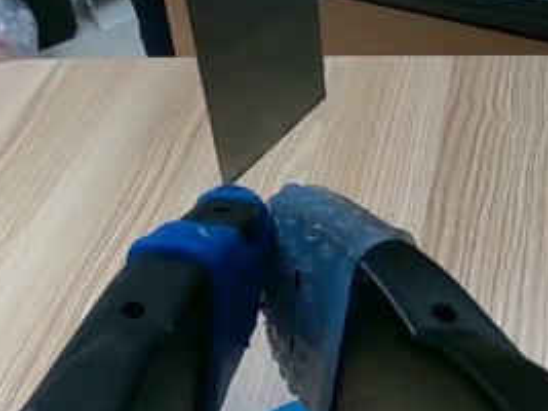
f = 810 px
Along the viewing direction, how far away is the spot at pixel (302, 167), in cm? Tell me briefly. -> Close to 51.2 cm.
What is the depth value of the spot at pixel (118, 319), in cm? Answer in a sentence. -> Its depth is about 8.9 cm.
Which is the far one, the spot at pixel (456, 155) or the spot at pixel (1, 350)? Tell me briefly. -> The spot at pixel (456, 155), by depth.
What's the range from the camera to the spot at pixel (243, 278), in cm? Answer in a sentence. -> I'd estimate 11.6 cm.
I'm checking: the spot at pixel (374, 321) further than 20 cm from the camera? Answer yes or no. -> No
